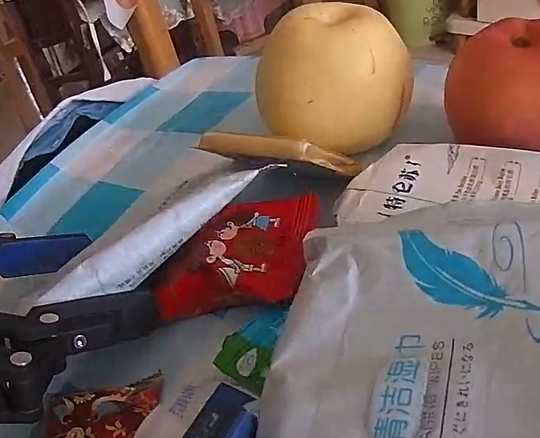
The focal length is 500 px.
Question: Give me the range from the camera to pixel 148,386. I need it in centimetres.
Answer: 17.3

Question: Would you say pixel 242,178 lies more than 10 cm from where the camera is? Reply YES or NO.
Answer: YES

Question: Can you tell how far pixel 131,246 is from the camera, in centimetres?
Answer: 17.9

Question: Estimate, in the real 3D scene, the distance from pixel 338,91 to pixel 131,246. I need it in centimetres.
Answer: 11.1

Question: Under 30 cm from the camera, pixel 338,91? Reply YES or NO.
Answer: YES

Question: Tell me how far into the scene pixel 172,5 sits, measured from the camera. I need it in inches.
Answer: 55.7

